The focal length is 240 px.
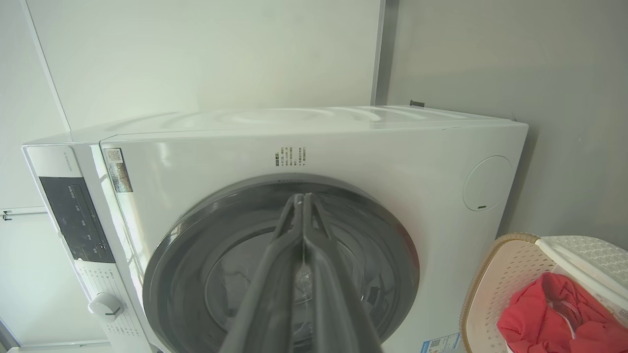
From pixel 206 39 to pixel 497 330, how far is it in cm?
113.3

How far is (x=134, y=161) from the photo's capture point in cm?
35.1

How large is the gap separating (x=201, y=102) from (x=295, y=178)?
0.73 metres

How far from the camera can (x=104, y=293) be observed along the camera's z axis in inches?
18.25

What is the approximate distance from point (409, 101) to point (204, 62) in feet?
2.42

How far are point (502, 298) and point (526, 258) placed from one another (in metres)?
0.10

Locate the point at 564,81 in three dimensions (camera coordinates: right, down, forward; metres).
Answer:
(0.415, -0.188, 0.381)

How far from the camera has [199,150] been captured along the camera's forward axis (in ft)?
1.18

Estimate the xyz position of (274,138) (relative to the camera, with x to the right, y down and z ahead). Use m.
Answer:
(-0.062, -0.087, 0.371)

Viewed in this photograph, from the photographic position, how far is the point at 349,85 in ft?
3.11

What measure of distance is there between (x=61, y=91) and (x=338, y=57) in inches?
39.47

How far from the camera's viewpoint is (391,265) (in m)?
0.46

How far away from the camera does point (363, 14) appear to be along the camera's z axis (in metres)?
0.85

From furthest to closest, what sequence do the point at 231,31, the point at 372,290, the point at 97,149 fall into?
the point at 231,31 → the point at 372,290 → the point at 97,149

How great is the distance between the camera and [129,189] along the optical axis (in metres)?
0.36

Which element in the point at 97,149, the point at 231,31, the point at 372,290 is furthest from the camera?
the point at 231,31

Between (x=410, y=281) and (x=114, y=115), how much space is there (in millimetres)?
1109

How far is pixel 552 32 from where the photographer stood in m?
0.39

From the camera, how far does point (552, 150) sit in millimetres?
412

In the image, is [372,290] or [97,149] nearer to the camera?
[97,149]

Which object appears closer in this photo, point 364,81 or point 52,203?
point 52,203

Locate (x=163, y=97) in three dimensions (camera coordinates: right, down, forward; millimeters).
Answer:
(-553, -355, 874)
